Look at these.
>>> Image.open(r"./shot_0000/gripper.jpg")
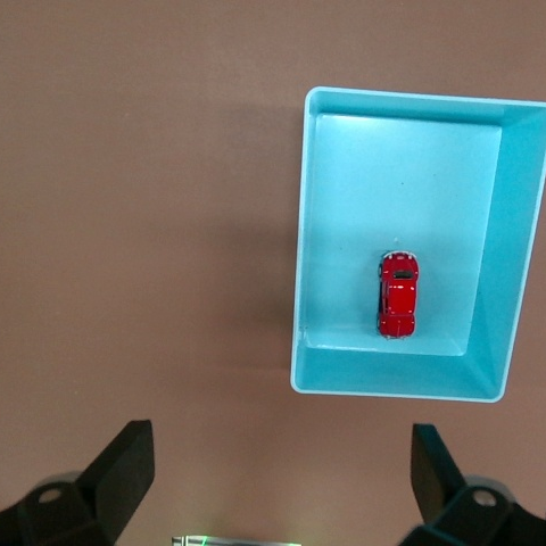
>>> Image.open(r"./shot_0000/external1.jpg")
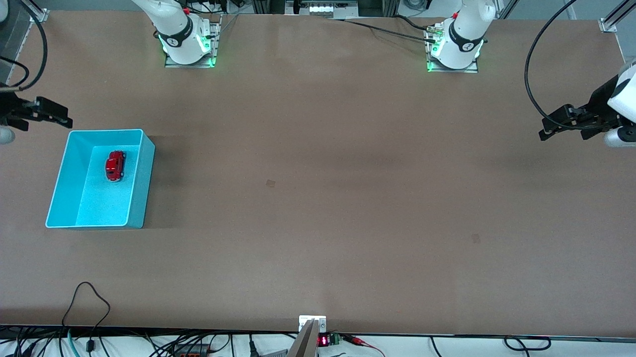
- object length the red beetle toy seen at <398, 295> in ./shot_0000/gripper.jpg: 0.108 m
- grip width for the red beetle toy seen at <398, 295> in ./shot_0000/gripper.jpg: 0.043 m
